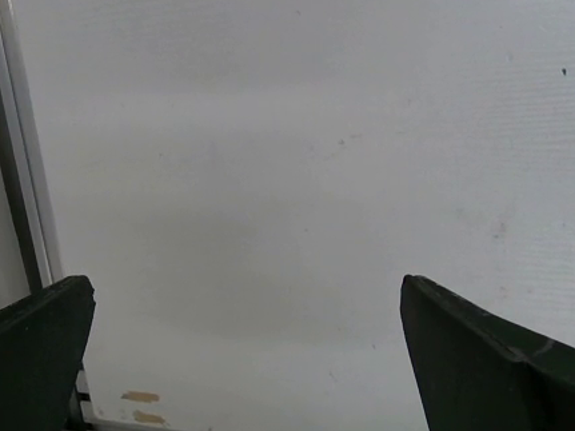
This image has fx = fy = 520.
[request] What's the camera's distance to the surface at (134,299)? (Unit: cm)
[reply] 35.0 centimetres
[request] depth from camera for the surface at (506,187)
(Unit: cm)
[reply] 27.1 centimetres
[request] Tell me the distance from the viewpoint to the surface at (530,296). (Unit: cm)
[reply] 28.4 centimetres
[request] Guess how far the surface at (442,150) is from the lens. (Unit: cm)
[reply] 27.4 centimetres
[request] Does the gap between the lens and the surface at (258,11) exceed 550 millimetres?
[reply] No
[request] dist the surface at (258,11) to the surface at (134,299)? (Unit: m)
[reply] 0.201 metres
